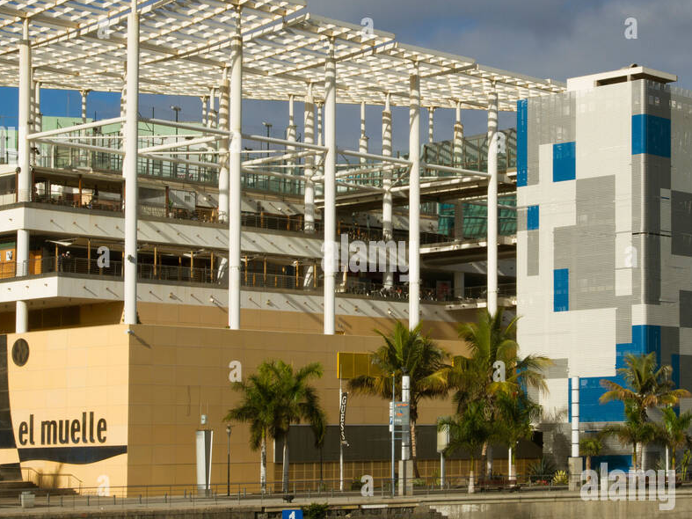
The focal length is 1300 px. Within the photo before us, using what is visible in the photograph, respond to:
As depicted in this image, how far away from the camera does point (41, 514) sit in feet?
181

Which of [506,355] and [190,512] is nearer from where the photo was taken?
[190,512]

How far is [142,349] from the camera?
72.5m

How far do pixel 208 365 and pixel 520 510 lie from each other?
20.1 metres

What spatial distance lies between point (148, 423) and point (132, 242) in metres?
11.1

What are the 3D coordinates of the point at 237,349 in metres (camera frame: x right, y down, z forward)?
(-6.39, 5.33, 76.81)

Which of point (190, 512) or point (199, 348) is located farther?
point (199, 348)

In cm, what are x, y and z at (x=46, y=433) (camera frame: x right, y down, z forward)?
(-1726, 1000, 7485)

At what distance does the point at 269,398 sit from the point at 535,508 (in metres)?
15.0

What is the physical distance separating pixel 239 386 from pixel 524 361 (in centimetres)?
1921

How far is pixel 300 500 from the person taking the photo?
64090 mm

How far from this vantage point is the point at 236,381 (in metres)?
75.6

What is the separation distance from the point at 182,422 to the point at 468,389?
1680 cm

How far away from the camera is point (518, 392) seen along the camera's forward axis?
77998 mm

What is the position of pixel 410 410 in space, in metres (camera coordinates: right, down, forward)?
(3.73, 8.76, 75.21)

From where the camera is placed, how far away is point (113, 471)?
71.0 metres

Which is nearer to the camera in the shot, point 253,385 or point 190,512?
point 190,512

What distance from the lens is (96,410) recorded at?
72653mm

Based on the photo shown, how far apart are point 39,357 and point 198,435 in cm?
1128

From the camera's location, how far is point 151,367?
72.8 m

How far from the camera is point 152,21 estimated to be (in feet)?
264
